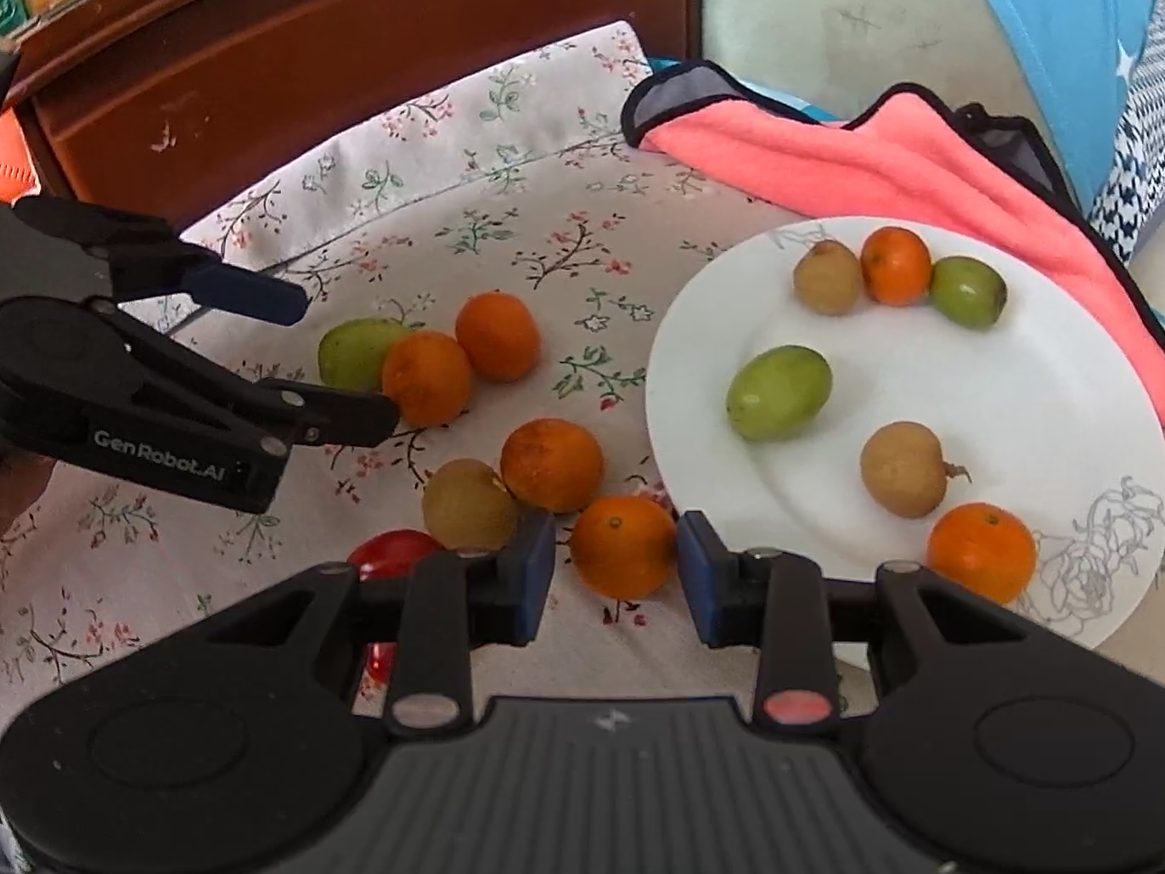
What's the oval green fruit near [779, 393]'s width (centimetres)?
Around 3.8 centimetres.

When you look at this photo, can you tell me which of the two, the white plate or the orange, is positioned farther away from the camera that took it?
The white plate.

Work out which of the brown fruit near [906, 468] and the pink towel is closer to the camera.
The brown fruit.

What's the distance from my viewpoint to the oval green fruit near [779, 393] (centimetres)?
Around 19.1 centimetres.

